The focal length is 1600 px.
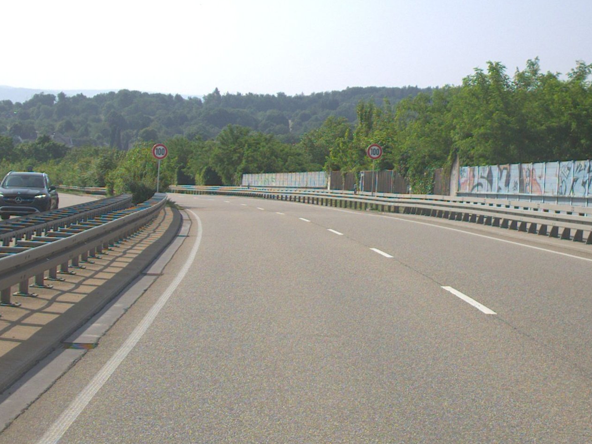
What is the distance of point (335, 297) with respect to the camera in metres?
19.6

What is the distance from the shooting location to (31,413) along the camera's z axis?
1025 centimetres

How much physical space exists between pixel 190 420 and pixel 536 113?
182 feet

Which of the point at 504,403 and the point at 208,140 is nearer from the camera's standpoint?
the point at 504,403

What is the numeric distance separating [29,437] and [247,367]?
3776 millimetres

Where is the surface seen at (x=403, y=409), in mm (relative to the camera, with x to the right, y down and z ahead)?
(706, 1222, 10503)

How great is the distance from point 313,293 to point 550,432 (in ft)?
35.3

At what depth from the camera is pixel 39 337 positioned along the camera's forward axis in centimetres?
1417

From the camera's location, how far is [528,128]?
64228mm

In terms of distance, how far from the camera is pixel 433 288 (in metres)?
21.5

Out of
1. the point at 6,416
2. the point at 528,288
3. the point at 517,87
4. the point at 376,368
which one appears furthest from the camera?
the point at 517,87

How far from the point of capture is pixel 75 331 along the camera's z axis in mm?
14893

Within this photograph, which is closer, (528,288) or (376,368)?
(376,368)

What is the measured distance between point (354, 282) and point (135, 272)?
3220mm

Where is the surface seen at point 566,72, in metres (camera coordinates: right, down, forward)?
(11.72, -6.44, 69.15)

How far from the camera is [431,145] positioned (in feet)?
261

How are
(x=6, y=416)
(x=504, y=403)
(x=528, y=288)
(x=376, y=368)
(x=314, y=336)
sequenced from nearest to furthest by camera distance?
(x=6, y=416)
(x=504, y=403)
(x=376, y=368)
(x=314, y=336)
(x=528, y=288)

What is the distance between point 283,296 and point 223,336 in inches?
189

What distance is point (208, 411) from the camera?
10.3 meters

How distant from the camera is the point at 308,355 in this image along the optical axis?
44.7 ft

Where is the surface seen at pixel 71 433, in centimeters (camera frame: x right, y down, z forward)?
(-133, 124, 947)

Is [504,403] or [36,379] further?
[36,379]

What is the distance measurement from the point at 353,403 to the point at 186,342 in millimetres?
3933
